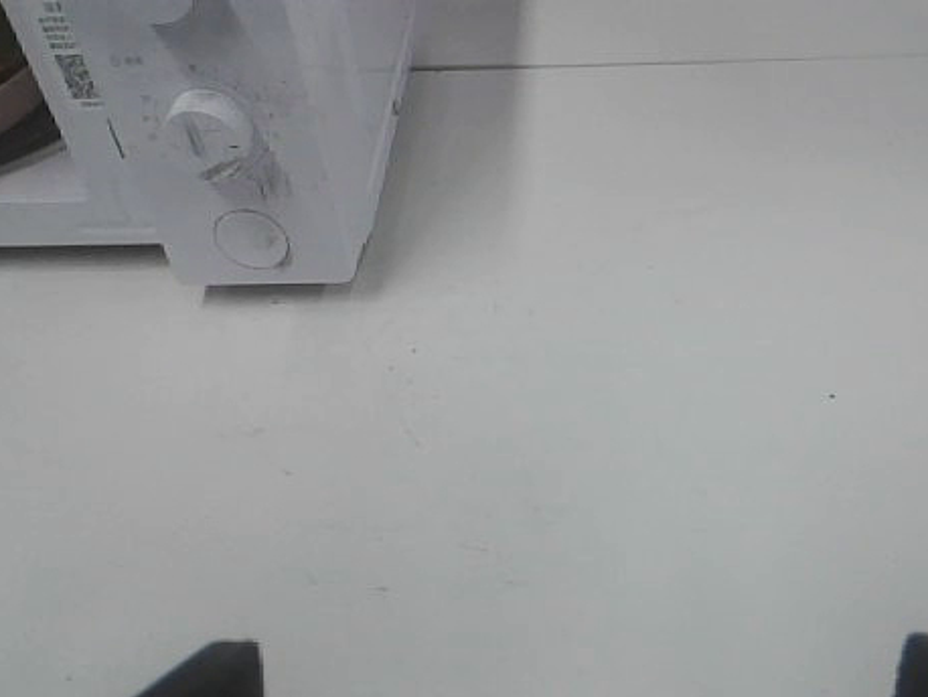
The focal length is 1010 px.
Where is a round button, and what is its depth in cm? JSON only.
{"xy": [250, 238], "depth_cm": 50.3}
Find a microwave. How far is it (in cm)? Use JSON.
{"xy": [209, 130], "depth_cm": 44.0}
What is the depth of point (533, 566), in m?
0.43
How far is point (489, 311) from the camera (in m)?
0.53
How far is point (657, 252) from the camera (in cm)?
56.1
